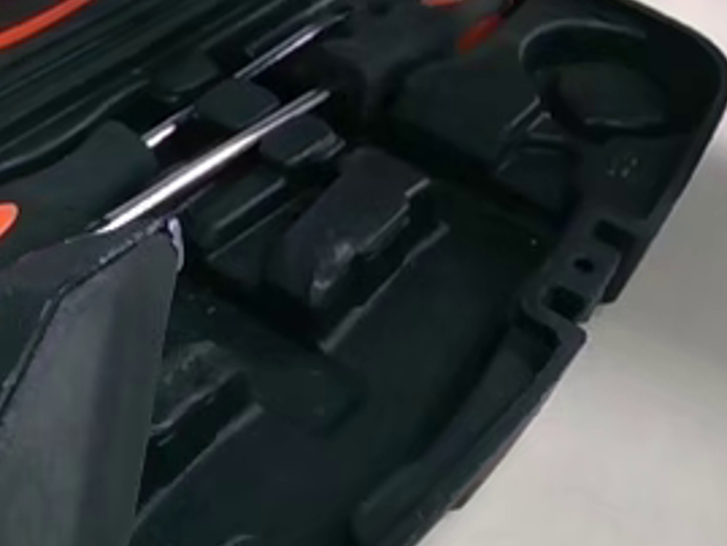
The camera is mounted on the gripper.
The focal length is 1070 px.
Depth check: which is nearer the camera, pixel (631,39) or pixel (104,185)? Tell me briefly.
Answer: It looks like pixel (104,185) is nearer.
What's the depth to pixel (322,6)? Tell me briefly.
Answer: Pixel (322,6) sits about 314 millimeters away.
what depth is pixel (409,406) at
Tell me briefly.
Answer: It's roughly 216 millimeters from the lens.
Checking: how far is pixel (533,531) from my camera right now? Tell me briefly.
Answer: That's 213 millimeters.
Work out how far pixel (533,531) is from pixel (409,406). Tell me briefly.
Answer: Somewhere around 35 millimeters.
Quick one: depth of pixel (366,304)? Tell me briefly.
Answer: Approximately 238 millimeters.
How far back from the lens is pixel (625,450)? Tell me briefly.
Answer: Approximately 230 millimeters.
